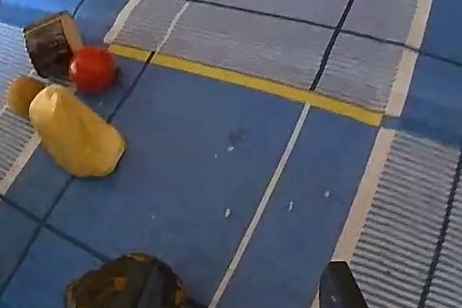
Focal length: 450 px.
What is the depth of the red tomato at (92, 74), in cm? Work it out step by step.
Actual size ~ 2.6 cm
Opposite edges: (92, 46), (92, 93)
Size in pixels = 93 - 46 = 47 px
Distance from the camera = focal length * actual size / size in pixels = 450 * 2.6 / 47 = 24.9 cm
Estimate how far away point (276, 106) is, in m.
0.21
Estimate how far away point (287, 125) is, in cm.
20.7
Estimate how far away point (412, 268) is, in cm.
16.4
